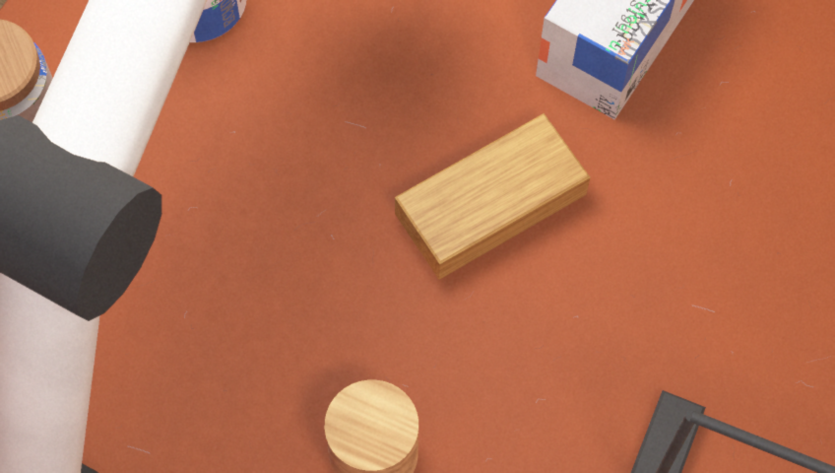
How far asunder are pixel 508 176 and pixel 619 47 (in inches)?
4.47

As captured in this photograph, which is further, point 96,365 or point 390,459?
point 96,365

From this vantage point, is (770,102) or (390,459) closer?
(390,459)

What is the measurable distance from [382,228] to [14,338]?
373mm

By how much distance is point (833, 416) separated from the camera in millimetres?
1119

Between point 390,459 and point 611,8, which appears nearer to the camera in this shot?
point 390,459

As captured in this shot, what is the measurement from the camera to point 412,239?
3.824ft

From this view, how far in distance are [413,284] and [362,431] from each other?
0.141 m

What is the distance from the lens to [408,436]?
1046 mm

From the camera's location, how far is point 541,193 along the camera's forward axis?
3.759ft

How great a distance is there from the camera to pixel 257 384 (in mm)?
1125

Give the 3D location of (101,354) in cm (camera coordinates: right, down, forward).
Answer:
(-21.0, 7.8, 113.2)

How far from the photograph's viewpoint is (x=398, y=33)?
1228 millimetres

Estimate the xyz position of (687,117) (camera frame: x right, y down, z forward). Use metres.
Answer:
(0.191, -0.084, 1.203)

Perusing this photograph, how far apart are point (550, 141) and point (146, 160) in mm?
281

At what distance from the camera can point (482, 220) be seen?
1138mm

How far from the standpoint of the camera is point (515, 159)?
1156 mm
